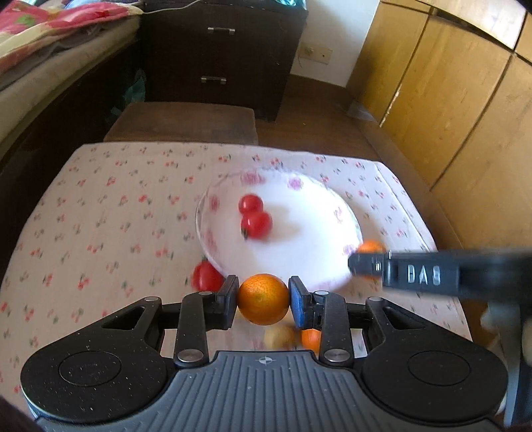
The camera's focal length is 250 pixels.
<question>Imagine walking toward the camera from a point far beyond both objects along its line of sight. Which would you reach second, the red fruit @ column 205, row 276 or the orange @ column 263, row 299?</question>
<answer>the orange</answer>
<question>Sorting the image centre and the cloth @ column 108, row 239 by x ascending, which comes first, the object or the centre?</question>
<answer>the object</answer>
